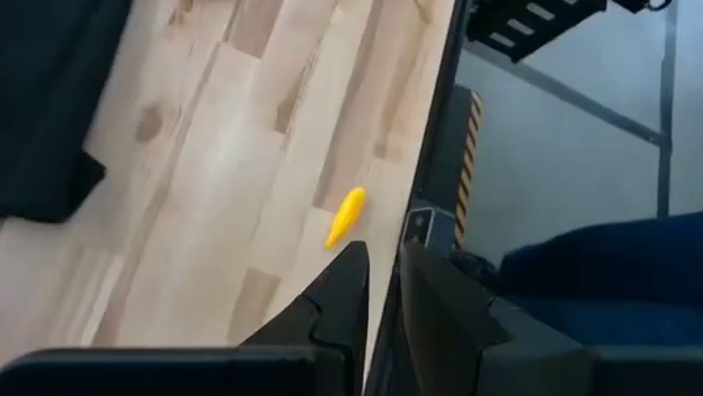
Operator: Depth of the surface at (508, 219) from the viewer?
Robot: Around 150.3 cm
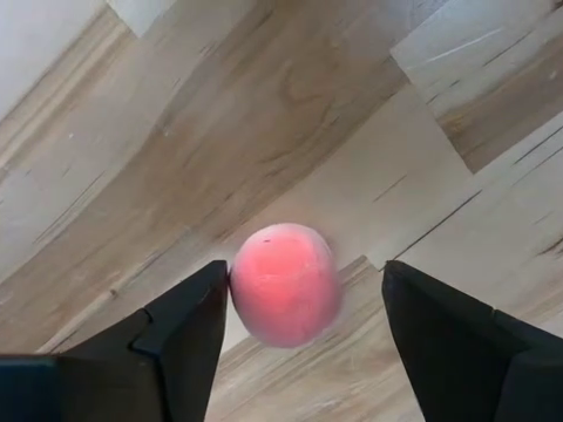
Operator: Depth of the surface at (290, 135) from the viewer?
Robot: Around 10.8 cm
